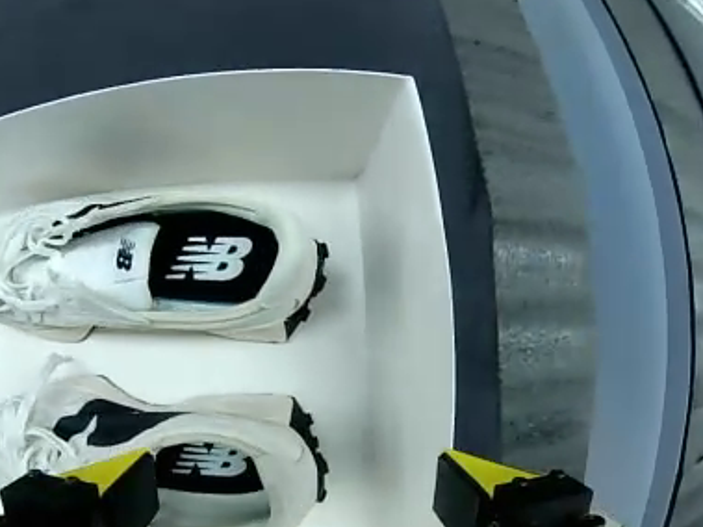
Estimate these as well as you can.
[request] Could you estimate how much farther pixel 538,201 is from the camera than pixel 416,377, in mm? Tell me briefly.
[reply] 157 millimeters, approximately.
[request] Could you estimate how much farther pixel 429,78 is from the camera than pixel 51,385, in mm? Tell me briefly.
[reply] 126 millimeters, approximately.
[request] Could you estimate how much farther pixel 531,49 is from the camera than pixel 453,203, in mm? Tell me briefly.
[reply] 64 millimeters, approximately.
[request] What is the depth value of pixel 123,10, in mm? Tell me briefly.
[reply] I'd estimate 319 millimeters.
